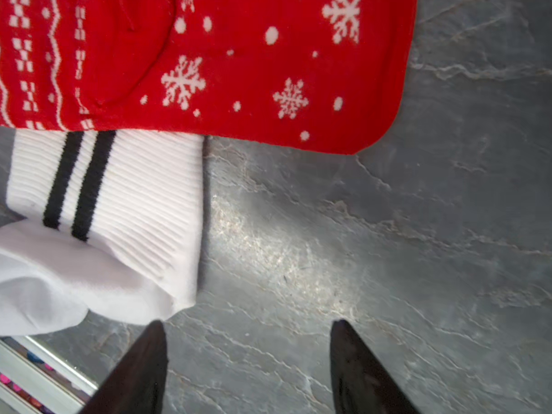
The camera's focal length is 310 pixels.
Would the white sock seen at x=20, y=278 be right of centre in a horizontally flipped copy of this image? Yes.
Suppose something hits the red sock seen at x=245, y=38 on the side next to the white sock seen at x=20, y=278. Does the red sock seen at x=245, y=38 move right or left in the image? Right.
